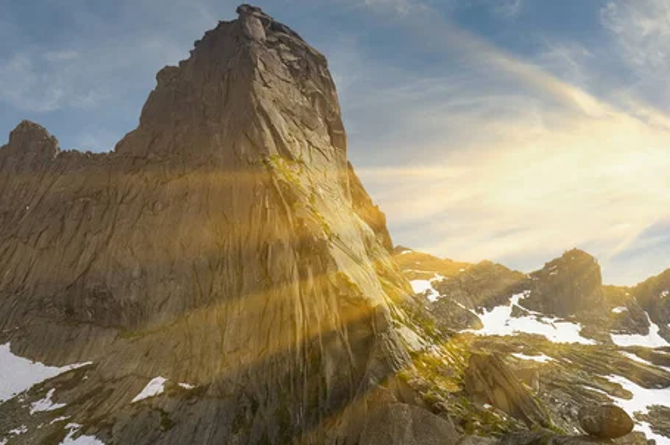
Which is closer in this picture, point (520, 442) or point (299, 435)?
point (520, 442)

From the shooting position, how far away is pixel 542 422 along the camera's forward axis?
7023 cm

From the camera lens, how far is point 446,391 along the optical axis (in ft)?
225

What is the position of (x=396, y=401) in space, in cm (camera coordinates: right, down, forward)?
(801, 2353, 6240)

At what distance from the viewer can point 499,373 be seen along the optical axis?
73.4m

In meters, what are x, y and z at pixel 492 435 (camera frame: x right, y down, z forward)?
(18.06, 24.79, 54.48)

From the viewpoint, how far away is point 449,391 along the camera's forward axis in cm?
6946

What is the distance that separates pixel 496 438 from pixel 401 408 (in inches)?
430

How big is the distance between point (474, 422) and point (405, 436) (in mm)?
13099

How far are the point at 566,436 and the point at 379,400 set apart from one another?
27436 millimetres

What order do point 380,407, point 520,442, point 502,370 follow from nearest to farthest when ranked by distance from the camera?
point 520,442 → point 380,407 → point 502,370

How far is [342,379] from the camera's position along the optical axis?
7760cm

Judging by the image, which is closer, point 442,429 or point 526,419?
point 442,429

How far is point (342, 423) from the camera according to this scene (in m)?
69.4

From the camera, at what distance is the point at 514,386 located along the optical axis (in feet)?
237

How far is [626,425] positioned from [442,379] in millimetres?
35297

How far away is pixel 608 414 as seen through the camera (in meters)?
40.2

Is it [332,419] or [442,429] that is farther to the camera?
[332,419]

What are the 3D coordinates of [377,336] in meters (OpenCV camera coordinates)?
(6.75, 18.42, 76.34)

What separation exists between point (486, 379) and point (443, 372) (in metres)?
6.90

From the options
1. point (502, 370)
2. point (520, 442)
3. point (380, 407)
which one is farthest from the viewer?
point (502, 370)

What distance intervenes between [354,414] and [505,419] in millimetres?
20562

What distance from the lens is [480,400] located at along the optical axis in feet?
229
